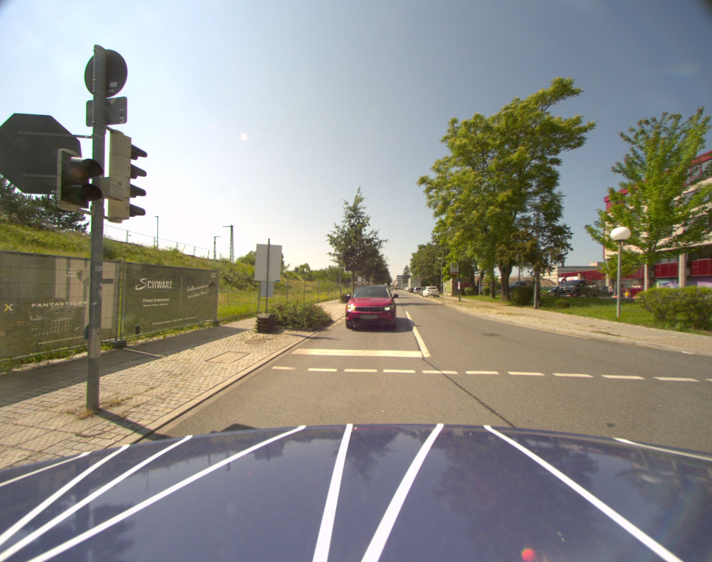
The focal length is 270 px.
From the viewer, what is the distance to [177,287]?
751 centimetres

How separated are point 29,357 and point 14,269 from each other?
1.55m

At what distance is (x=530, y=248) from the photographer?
14.6 metres

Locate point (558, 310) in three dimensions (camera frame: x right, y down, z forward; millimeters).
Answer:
(10629, 1570, 14261)

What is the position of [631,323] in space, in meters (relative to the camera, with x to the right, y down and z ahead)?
(9.77, 1.52, 9.70)

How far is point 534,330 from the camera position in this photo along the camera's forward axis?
372 inches

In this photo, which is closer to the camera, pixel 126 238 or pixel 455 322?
pixel 455 322

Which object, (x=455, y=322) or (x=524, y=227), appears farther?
(x=524, y=227)

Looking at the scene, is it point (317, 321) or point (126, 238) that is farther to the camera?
point (126, 238)

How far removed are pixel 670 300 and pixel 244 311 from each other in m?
15.0

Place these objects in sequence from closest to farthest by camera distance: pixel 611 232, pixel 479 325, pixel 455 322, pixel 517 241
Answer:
pixel 479 325, pixel 455 322, pixel 611 232, pixel 517 241

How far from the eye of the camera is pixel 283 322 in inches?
362

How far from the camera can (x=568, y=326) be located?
32.0 feet

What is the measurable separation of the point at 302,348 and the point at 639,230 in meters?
14.9

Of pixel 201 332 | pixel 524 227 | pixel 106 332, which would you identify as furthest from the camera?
pixel 524 227

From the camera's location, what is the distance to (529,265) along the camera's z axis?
1563 centimetres

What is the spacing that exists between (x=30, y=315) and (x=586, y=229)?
63.1ft

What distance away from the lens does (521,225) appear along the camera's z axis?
19728 millimetres

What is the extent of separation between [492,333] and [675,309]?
204 inches

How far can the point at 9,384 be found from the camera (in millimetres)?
4077

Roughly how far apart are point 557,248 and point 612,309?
13.2ft

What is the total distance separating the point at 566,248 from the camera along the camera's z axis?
47.8 feet

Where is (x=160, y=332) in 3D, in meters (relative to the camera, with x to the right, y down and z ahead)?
(-5.33, 1.41, 7.11)
